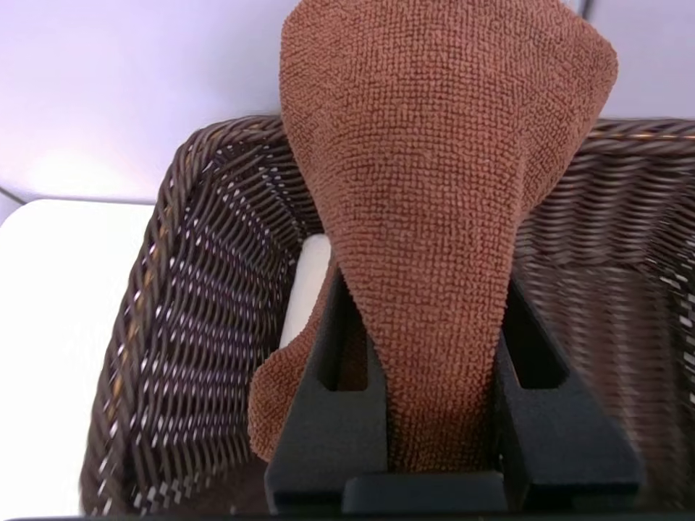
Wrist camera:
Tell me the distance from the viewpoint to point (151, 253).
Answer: 21.8cm.
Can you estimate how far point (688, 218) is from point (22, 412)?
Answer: 41.7cm.
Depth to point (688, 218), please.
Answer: 22.6cm.
